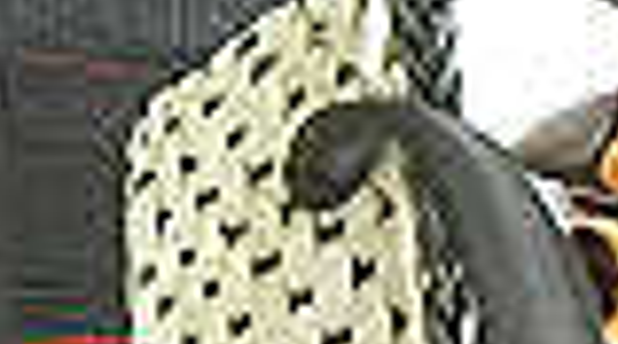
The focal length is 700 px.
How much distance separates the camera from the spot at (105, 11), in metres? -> 0.912
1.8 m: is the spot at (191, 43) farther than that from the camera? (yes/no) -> no
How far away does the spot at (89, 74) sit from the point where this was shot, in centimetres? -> 87.8
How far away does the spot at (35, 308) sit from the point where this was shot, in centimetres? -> 76.5
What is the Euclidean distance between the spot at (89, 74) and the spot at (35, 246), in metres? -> 0.224
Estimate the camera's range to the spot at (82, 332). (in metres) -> 0.788
